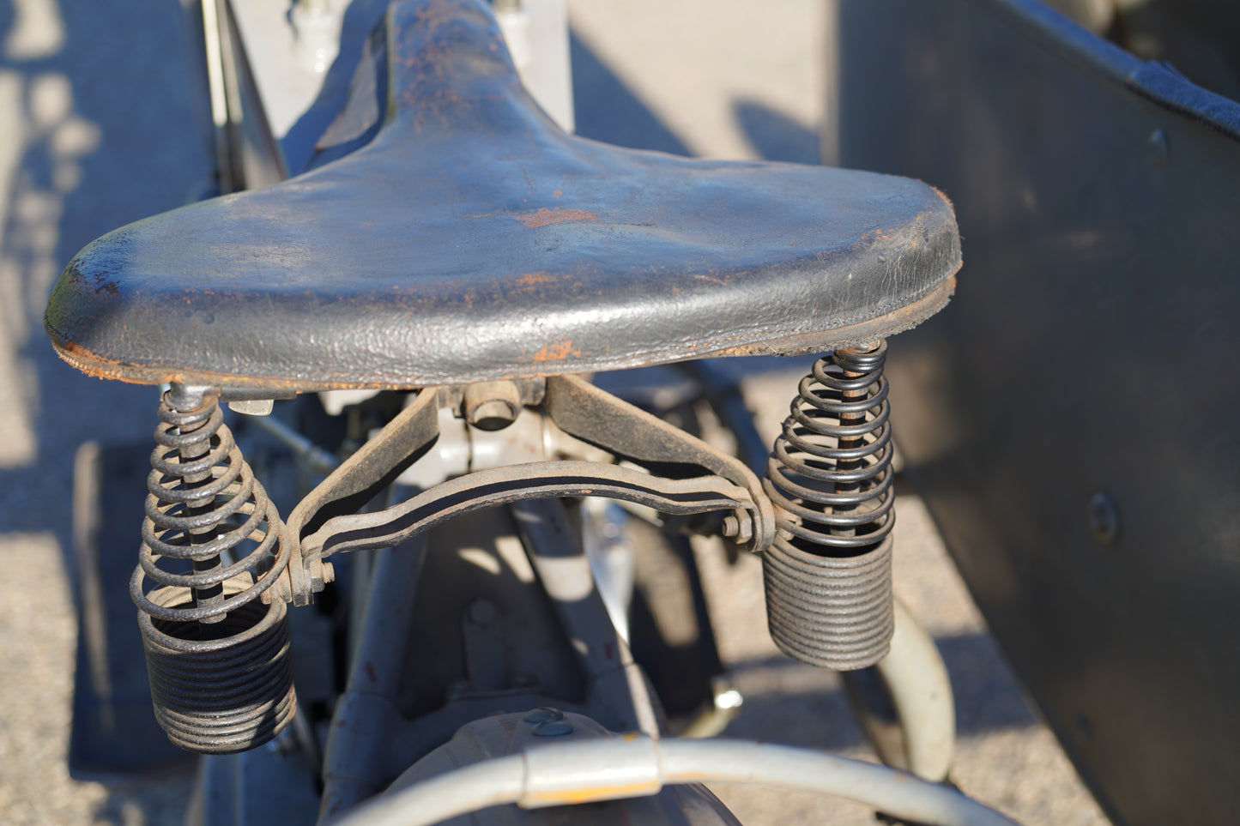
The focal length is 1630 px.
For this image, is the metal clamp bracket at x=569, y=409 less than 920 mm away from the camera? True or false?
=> True.
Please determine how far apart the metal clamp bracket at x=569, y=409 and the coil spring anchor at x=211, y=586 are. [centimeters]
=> 16.1 cm.
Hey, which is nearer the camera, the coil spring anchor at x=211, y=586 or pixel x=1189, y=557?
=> The coil spring anchor at x=211, y=586.
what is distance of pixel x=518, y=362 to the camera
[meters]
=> 0.529 m.
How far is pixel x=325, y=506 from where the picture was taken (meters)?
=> 0.614 m.
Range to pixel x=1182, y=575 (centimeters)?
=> 76.1 cm.
